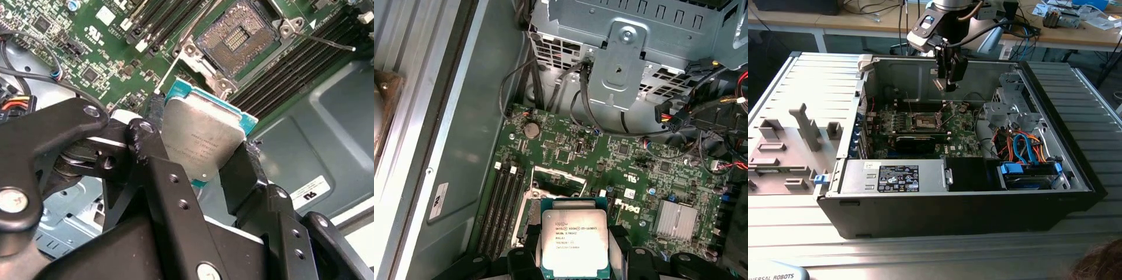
Between the cpu at pixel <203, 137> and the surface at <148, 217>, the one that lies farther from the camera is the cpu at pixel <203, 137>.
The surface at <201, 250> has a depth from the camera of 6.7 centimetres.
Relative to the camera, the surface at <118, 96> is deeper than the surface at <77, 187> by 4.5 centimetres.
Along the camera's viewing axis, the surface at <253, 56> is 27.8 centimetres out.
Out of the surface at <86, 217> and the surface at <312, 178>, the one further from the camera is the surface at <86, 217>.
The segment joining the surface at <312, 178> and the cpu at pixel <203, 137> has a length of 12.5 centimetres.
